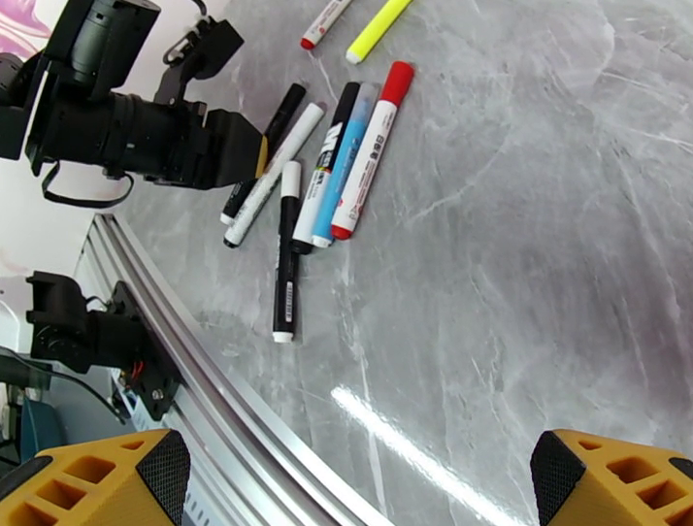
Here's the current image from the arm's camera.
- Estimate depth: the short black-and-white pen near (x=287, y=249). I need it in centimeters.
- 30.8cm
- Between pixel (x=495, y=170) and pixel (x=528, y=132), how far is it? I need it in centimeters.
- 3.5cm
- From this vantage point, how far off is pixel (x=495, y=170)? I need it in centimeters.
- 24.4cm
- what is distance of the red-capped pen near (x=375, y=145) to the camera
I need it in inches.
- 11.2in
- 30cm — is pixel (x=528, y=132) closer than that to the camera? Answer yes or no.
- yes
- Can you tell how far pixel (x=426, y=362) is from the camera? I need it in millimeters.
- 243mm
